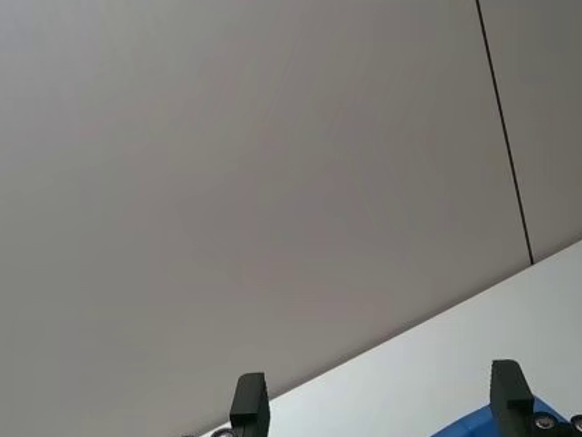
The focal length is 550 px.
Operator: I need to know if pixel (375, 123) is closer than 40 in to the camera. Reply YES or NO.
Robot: YES
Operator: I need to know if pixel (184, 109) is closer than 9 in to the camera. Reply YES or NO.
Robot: NO
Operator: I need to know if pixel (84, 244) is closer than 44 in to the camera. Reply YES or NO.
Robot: YES
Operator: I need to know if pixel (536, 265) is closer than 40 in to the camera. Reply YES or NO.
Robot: YES
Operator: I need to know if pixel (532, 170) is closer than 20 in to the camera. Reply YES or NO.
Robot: NO
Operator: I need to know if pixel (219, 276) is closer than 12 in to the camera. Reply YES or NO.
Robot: NO
